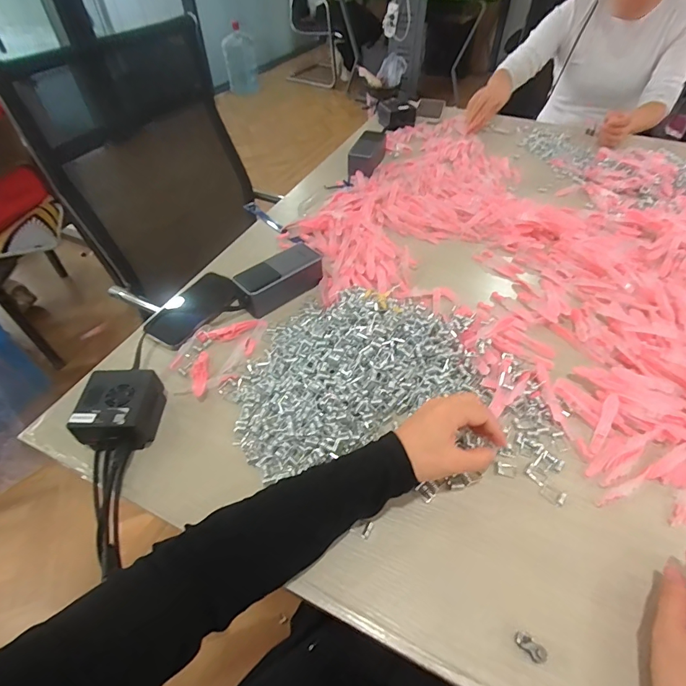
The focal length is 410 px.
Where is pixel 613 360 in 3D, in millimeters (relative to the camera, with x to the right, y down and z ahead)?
(341, 22, 514)

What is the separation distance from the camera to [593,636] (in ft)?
1.090

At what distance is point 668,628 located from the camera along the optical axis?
30.9 centimetres

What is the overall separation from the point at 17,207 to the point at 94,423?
39.12 inches

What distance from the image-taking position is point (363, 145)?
847 millimetres

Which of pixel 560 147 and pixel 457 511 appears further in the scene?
pixel 560 147

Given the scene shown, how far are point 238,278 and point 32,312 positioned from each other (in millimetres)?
1325

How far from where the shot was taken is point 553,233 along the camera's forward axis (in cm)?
67.1

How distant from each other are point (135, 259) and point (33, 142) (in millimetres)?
831

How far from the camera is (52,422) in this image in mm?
467

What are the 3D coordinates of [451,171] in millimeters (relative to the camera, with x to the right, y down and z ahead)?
(217, -342, 812)

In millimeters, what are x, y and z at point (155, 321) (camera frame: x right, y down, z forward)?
(-263, -30, 571)

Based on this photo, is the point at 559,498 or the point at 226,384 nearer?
the point at 559,498

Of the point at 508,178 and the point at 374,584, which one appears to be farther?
the point at 508,178

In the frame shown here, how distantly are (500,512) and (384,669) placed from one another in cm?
30.8

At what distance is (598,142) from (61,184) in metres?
1.100

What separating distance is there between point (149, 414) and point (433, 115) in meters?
0.976

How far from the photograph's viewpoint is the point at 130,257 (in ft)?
4.727

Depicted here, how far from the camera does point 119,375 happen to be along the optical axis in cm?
46.0

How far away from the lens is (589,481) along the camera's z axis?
16.40 inches

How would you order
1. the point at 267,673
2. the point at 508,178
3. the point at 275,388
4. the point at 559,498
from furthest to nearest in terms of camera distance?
the point at 508,178, the point at 267,673, the point at 275,388, the point at 559,498

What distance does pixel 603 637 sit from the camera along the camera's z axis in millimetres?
332

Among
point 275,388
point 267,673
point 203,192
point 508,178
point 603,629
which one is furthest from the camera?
point 203,192
